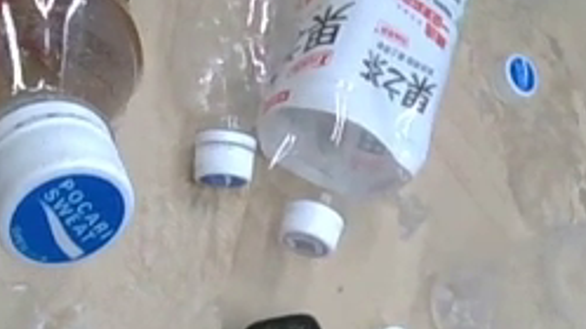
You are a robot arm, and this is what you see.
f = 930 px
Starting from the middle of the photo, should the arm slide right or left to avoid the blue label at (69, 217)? right
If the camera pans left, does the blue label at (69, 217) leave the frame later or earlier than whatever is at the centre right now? later
